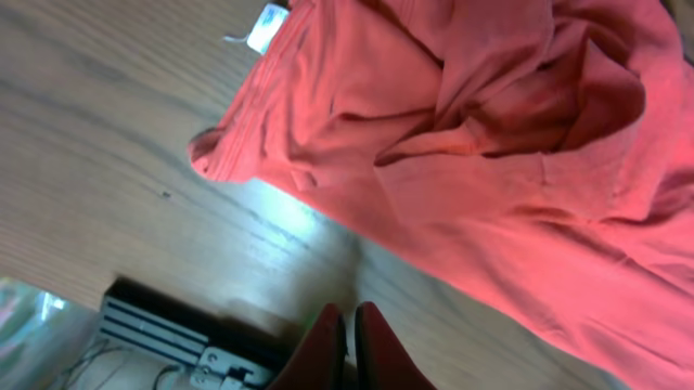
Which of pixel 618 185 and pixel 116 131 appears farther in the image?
pixel 116 131

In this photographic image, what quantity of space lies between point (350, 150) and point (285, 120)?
0.048 m

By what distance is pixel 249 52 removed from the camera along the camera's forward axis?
9.17 inches

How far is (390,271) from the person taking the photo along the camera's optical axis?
1.012 ft

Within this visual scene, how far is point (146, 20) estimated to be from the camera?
22.8cm

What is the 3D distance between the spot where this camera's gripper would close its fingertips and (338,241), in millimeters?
202

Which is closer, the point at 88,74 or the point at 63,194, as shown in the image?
the point at 88,74

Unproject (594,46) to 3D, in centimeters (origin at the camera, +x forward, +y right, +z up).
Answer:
(19.4, 13.6, 8.3)

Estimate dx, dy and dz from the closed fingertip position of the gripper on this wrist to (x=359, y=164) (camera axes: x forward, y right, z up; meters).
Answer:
(0.152, 0.008, 0.056)

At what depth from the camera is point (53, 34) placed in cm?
23.6

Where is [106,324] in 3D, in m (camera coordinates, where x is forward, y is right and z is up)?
(0.341, -0.238, -0.126)

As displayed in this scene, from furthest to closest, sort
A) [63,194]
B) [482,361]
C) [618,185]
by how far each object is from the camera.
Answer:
1. [482,361]
2. [63,194]
3. [618,185]

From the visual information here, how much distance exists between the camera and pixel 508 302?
305 millimetres

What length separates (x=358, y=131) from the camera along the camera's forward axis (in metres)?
0.235

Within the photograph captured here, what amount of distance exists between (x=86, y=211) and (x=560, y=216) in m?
0.383

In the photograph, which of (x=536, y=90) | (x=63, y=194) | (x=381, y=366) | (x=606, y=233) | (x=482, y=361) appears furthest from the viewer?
(x=482, y=361)

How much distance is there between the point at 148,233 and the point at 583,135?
336mm

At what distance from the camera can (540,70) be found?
206mm

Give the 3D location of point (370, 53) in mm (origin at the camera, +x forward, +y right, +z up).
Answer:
(208, 12, 84)

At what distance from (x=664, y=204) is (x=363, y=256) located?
8.68 inches

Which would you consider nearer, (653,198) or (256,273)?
(653,198)

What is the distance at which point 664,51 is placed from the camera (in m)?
0.193

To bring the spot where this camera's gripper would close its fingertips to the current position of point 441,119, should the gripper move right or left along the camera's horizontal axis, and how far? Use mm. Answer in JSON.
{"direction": "right", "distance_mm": 59}

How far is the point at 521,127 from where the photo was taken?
213 millimetres

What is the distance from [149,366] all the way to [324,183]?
29.2 cm

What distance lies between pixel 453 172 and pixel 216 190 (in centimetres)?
18.3

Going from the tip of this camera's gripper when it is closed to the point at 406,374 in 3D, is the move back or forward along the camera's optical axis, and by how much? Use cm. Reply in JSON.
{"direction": "back", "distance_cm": 3.7}
